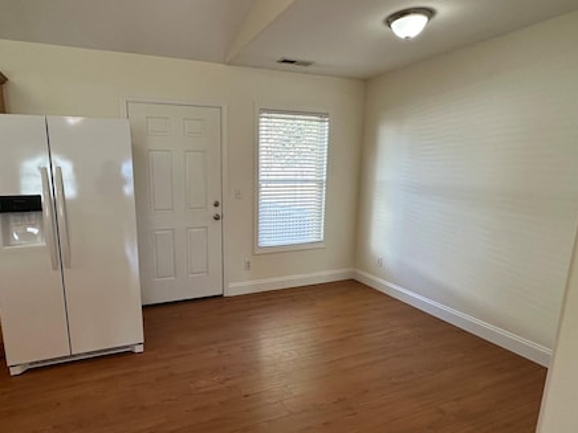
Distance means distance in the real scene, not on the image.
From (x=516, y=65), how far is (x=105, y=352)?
12.7 feet

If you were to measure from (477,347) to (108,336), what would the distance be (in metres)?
3.00

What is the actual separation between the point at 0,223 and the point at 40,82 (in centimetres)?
145

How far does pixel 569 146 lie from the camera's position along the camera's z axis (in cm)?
266

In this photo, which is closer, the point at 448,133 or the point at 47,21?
the point at 47,21

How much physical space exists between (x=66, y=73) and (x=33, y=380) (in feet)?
8.37

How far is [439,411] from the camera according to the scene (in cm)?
219

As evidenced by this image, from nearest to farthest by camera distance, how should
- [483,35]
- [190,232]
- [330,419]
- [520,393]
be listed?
[330,419]
[520,393]
[483,35]
[190,232]

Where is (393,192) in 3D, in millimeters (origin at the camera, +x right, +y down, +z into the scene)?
(1115, -255, 4050)

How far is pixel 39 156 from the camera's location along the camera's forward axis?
2.06 metres

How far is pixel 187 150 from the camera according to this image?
3.42 metres

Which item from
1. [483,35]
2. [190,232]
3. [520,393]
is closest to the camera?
[520,393]

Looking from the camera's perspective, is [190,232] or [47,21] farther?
[190,232]

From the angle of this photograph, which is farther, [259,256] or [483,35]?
[259,256]

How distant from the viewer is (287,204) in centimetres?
408

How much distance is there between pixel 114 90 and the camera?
120 inches

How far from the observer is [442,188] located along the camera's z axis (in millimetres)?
3494

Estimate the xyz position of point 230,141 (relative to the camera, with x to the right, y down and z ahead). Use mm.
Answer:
(-660, -799, 3620)

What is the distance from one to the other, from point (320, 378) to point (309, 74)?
3143 millimetres

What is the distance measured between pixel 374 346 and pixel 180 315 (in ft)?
5.95

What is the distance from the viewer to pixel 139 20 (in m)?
2.76

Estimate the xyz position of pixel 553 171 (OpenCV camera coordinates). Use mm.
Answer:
(1830, -308, 2738)

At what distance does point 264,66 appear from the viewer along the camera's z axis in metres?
3.64
